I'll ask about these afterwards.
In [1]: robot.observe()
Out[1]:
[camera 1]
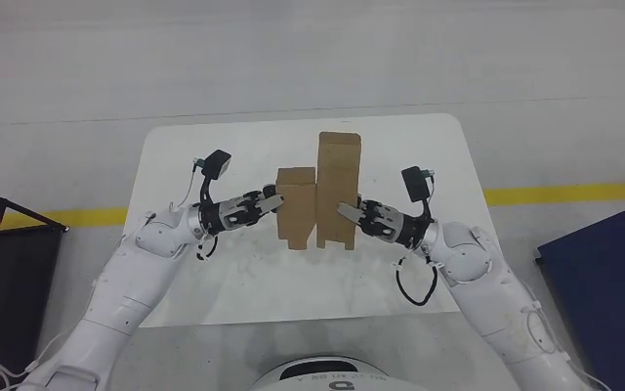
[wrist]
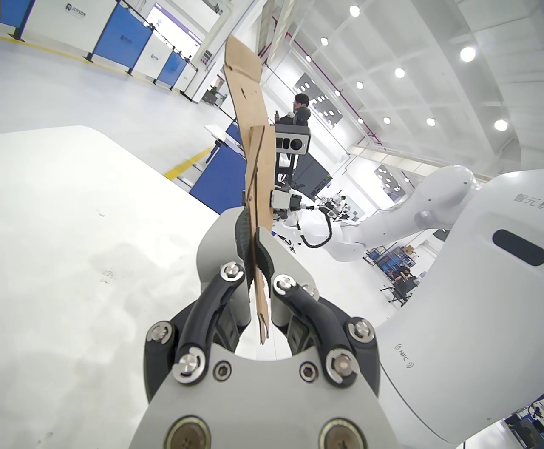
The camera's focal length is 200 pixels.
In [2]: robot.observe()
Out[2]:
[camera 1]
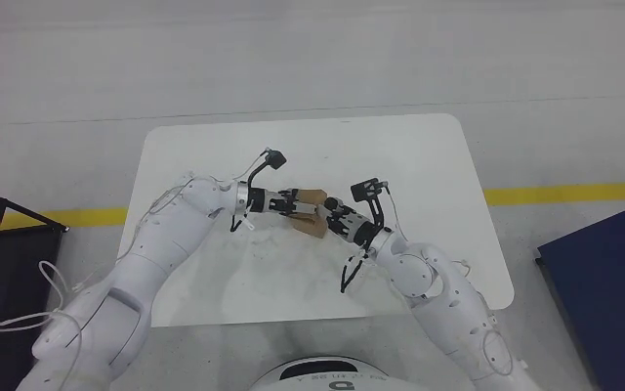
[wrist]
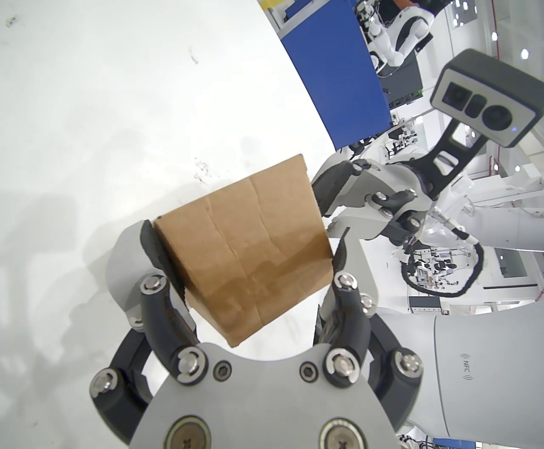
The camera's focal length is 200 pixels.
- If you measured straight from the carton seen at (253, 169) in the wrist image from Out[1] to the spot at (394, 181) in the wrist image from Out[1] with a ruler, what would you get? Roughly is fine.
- 745 cm
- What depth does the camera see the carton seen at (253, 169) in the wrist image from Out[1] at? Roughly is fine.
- 14 cm
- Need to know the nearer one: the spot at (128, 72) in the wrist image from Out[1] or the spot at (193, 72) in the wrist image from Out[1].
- the spot at (128, 72) in the wrist image from Out[1]
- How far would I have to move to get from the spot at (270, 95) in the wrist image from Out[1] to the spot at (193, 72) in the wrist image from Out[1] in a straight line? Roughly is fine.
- 232 cm
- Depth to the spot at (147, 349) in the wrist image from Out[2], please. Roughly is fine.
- 8 cm
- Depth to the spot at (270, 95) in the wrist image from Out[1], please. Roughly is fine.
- 623 cm
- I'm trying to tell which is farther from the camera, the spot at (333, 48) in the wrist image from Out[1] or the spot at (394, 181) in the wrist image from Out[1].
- the spot at (394, 181) in the wrist image from Out[1]
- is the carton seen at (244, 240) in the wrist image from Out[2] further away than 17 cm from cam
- no
